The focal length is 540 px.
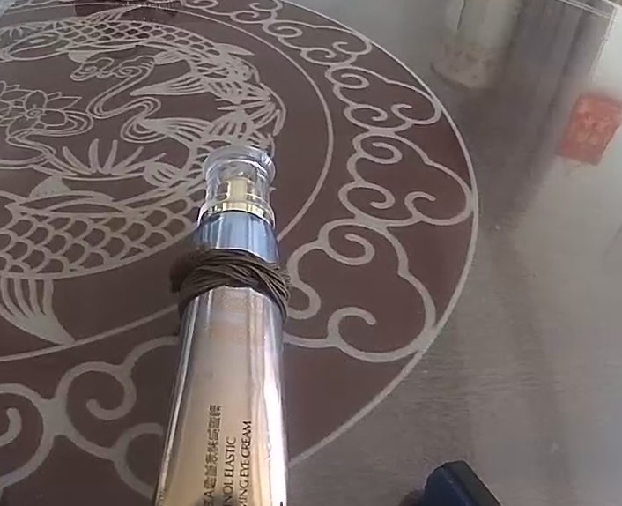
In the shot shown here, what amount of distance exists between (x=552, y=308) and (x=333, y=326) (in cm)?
7.6

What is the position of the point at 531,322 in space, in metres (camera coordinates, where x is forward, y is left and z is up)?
(0.159, -0.070, -0.020)

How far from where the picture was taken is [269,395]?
0.344 ft

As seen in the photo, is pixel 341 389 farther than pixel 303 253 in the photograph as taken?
No

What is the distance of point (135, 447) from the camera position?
0.11 meters

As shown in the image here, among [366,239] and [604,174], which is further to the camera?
[604,174]

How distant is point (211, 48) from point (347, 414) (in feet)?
0.61

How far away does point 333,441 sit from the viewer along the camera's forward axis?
0.402 feet

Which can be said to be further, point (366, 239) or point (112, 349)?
point (366, 239)

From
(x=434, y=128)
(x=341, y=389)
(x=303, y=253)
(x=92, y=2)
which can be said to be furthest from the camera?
(x=92, y=2)

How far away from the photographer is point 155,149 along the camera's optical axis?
18.4 cm

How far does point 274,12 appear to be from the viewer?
282mm

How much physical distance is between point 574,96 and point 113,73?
0.812 ft

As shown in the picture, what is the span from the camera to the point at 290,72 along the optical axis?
9.22 inches

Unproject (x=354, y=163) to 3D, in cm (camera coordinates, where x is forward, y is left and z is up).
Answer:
(19.5, -1.6, 3.2)

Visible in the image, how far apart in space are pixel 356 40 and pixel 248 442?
0.23 m

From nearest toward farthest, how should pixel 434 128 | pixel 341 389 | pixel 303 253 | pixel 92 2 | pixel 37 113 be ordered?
pixel 341 389 < pixel 303 253 < pixel 37 113 < pixel 434 128 < pixel 92 2

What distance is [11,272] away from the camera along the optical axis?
13.9 centimetres

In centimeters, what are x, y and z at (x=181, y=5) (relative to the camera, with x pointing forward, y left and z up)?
(27.6, 6.6, 14.0)

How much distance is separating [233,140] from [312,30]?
113 mm

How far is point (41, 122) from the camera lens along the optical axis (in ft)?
0.62

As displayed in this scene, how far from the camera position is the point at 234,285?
122 mm

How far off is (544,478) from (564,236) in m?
0.10
